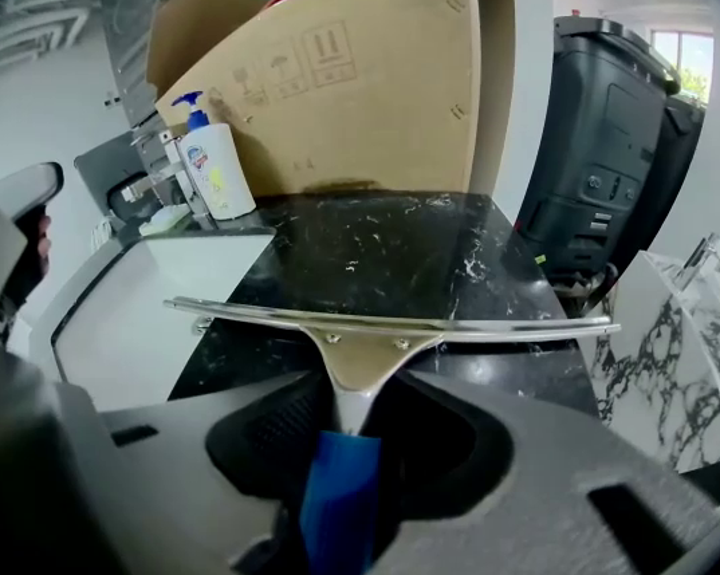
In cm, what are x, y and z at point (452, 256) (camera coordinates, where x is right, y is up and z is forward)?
(8.0, 2.6, 16.4)

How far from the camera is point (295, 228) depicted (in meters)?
0.220

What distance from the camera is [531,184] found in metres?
0.507

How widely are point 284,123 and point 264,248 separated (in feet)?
0.595

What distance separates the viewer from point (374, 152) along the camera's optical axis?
242mm

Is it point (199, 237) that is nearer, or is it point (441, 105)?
point (441, 105)

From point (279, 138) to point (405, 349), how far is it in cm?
31.1

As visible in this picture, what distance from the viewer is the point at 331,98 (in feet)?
0.601

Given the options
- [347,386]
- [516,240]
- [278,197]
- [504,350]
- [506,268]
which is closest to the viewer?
[347,386]

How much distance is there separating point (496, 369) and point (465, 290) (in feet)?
0.200

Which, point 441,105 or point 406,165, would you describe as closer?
point 441,105

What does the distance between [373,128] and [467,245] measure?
18.8cm

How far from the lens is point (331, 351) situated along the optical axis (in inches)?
4.29

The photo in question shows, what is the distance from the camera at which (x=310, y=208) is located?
10.77 inches

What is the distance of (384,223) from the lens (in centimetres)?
21.0

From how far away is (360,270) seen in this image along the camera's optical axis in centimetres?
16.3

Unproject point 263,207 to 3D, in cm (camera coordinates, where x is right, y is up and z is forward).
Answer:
(-16.1, 13.2, 30.0)

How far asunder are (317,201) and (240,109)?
0.180 metres

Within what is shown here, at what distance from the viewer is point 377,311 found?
141 mm

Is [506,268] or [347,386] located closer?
[347,386]

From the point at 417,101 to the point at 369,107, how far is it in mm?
58

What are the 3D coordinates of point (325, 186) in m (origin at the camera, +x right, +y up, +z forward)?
(-0.056, 0.162, 0.300)

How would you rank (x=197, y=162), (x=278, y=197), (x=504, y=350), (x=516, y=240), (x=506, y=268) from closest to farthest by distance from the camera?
(x=504, y=350) < (x=506, y=268) < (x=516, y=240) < (x=197, y=162) < (x=278, y=197)
